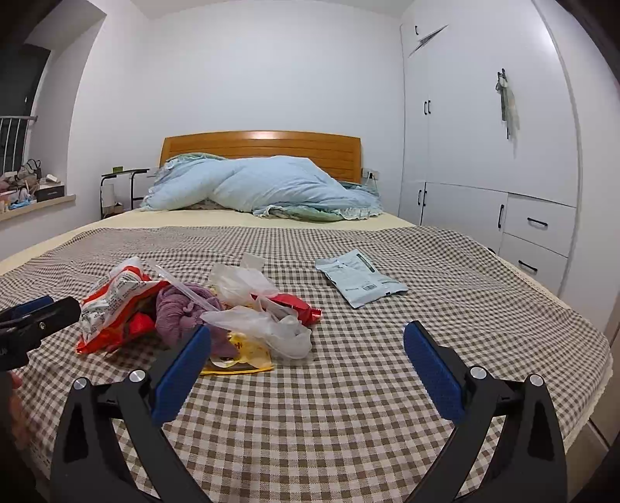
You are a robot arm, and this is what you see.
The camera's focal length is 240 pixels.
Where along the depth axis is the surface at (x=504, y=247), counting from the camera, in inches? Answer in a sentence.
The distance between the lens and the surface at (x=504, y=247) is 34.8 inches.

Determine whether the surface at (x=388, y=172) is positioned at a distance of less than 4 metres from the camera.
Yep.

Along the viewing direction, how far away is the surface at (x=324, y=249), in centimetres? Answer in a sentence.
The camera is separated from the surface at (x=324, y=249) by 61.9 centimetres.

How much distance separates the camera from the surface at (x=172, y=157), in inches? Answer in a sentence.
The surface at (x=172, y=157) appears at a camera distance of 67.2 inches.

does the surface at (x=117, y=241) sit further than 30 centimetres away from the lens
Yep.

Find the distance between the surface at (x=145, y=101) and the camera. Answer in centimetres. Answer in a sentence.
The surface at (x=145, y=101) has a depth from the camera of 154.8 centimetres.

